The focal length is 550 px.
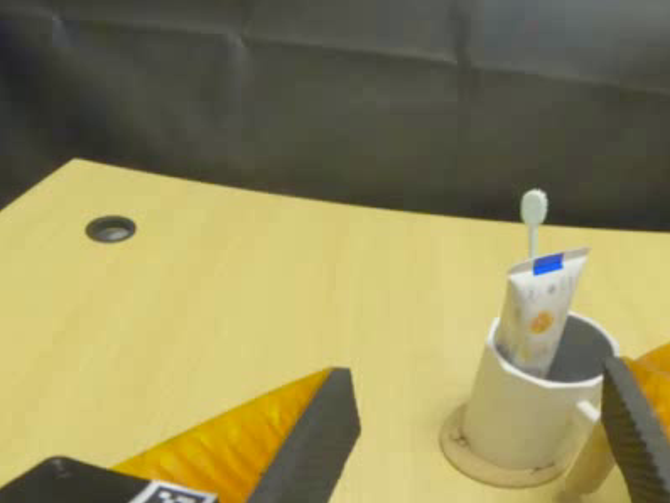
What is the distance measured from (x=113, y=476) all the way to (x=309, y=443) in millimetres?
46

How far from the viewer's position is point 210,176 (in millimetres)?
817

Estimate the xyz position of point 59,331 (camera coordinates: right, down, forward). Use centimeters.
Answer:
(-24.0, 9.0, 42.1)

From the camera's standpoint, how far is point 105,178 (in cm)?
67.3

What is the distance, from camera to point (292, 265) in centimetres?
56.5

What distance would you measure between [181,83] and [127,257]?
0.356 meters

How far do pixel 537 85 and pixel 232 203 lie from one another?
46.7 centimetres

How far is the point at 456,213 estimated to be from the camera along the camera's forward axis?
82.0 cm

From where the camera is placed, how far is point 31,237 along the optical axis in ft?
1.733

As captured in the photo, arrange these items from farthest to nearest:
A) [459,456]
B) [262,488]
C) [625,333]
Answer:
[625,333] → [459,456] → [262,488]

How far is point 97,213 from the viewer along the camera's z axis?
1.947 feet

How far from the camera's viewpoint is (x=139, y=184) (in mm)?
672

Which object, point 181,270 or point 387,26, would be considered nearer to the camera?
point 181,270

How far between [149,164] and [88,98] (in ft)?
0.512

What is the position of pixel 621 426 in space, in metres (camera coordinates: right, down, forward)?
(0.065, 0.053, 0.114)

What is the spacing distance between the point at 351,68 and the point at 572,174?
1.265ft

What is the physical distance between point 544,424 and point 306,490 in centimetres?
23.4

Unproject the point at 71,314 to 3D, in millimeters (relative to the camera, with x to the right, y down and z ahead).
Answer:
(-238, 75, 442)

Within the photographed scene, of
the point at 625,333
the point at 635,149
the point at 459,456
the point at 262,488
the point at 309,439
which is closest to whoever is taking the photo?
the point at 262,488

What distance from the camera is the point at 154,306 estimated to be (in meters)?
0.475

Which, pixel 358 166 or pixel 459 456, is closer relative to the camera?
pixel 459 456

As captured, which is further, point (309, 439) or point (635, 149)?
point (635, 149)

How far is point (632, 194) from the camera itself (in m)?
0.766
